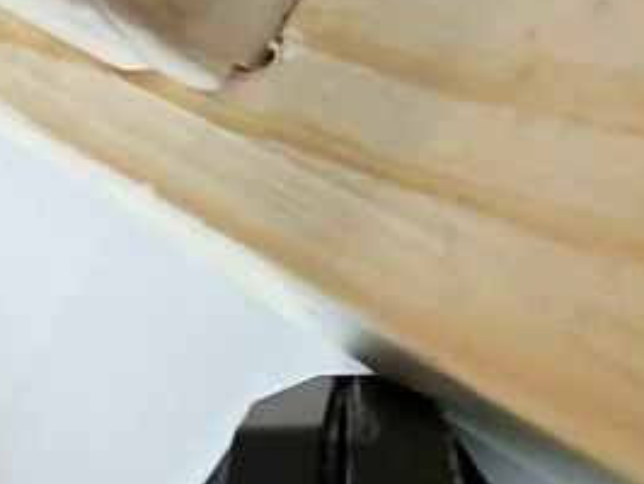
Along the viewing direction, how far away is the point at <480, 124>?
Approximately 7.6 centimeters.

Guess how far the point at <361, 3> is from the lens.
Approximately 9.0 centimeters.

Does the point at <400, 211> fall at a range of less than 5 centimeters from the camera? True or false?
False.

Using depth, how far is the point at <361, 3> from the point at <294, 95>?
Approximately 1.3 centimeters.

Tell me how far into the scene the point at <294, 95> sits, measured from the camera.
Approximately 9.0 centimeters.

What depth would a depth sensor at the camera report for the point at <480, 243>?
Approximately 7.1 centimeters.

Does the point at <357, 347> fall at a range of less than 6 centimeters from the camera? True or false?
False.

